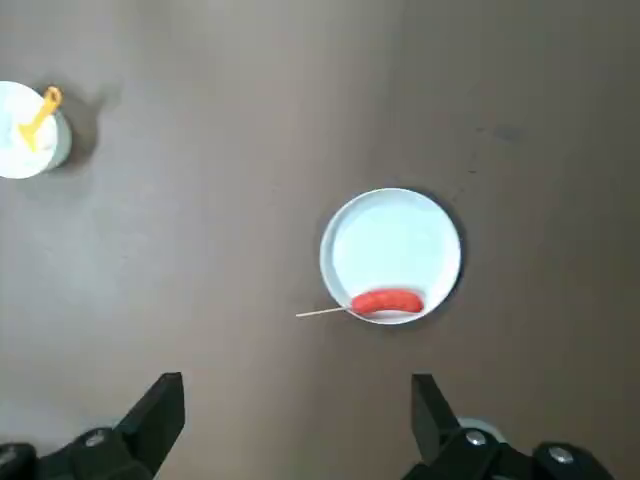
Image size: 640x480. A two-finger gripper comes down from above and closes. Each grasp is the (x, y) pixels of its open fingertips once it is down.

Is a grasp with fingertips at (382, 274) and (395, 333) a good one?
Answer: Yes

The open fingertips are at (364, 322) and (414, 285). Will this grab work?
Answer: No

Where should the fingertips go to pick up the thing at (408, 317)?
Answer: [[370, 279], [408, 327]]

